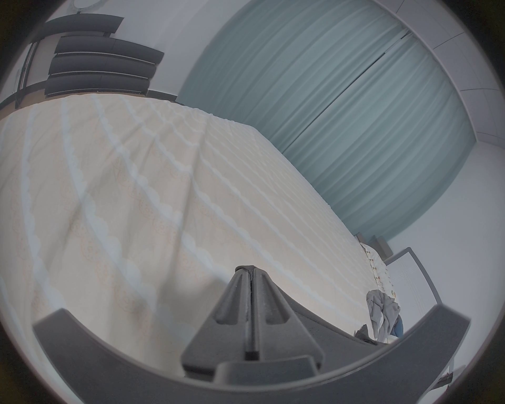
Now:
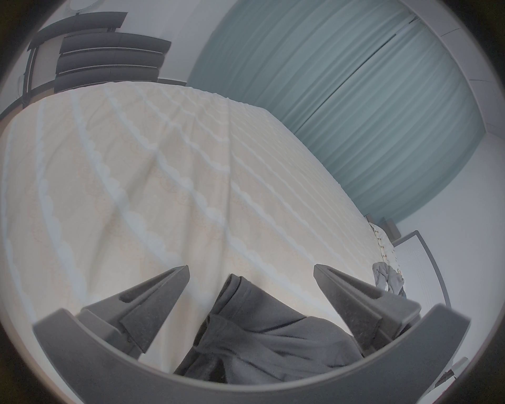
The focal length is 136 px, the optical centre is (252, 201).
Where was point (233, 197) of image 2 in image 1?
[184, 258]
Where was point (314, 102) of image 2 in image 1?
[304, 120]
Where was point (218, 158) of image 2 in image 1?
[171, 196]
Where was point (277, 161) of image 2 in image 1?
[260, 189]
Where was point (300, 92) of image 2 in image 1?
[290, 110]
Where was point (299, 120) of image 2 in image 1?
[289, 138]
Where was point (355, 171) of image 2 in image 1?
[346, 190]
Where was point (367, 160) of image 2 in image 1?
[358, 179]
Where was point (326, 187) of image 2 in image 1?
[317, 213]
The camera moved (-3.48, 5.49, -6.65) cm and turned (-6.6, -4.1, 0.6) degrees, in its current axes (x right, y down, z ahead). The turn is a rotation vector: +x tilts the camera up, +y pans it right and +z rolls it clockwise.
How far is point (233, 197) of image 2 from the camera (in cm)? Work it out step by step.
In image 1: (184, 258)
Lens distortion: too large to triangulate
Depth ≈ 21.3 cm
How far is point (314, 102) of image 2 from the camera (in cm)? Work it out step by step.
In image 1: (304, 120)
Lens distortion: too large to triangulate
Depth ≈ 106.7 cm
